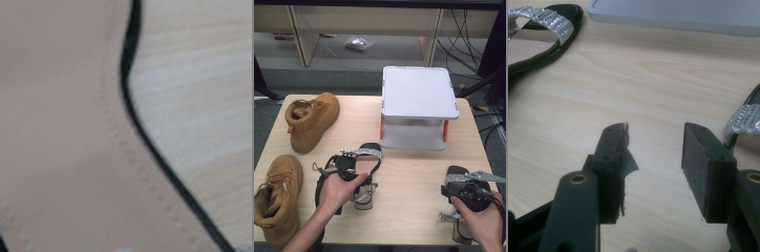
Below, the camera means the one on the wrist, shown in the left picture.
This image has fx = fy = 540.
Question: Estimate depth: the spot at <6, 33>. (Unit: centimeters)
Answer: approximately 15.5 centimeters

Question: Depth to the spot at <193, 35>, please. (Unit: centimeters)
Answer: approximately 19.2 centimeters

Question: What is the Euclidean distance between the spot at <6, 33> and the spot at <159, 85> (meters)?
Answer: approximately 0.053 meters

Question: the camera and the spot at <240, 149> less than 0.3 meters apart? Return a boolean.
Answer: true

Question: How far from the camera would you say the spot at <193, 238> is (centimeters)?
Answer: approximately 12.9 centimeters

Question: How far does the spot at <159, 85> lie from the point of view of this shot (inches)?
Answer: approximately 7.1 inches

